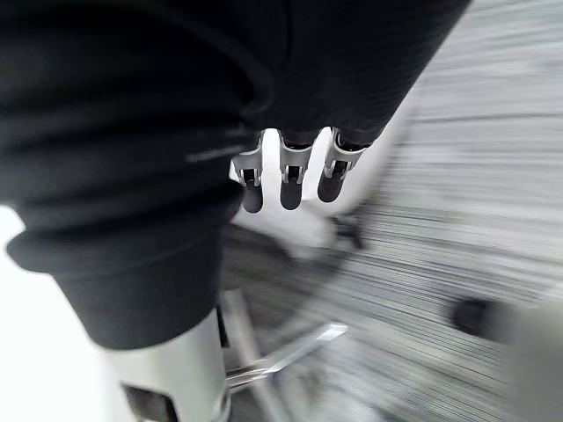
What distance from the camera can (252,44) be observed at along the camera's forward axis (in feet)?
0.154

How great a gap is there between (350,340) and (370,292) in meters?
0.113

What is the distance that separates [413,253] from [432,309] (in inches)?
4.36

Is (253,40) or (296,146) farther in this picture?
(296,146)

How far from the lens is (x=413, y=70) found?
6.2 cm

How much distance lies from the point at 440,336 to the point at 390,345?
3.65 inches

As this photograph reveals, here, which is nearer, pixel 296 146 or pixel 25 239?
pixel 25 239

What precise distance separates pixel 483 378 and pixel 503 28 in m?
0.685

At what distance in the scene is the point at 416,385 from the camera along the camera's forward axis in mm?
493

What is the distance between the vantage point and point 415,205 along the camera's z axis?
55.8 cm

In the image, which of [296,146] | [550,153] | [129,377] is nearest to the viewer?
[129,377]

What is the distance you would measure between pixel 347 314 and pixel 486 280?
267 millimetres

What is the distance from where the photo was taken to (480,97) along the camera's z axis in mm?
532

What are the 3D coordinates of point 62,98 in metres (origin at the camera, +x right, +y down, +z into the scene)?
(-0.031, -0.019, 0.039)

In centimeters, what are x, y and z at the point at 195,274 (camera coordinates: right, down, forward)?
(-1.9, 1.3, 6.4)

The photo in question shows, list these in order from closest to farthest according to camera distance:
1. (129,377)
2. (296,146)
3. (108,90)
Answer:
(108,90) < (129,377) < (296,146)

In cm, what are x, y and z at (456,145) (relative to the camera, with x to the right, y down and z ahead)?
(37.4, -15.8, 53.8)

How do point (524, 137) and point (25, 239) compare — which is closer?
point (25, 239)

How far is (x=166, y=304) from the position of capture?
0.062 metres

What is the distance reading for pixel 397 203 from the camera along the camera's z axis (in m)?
0.577

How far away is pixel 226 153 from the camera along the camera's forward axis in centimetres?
5.8

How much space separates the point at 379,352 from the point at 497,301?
0.750 feet

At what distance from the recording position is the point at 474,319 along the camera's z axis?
467 mm
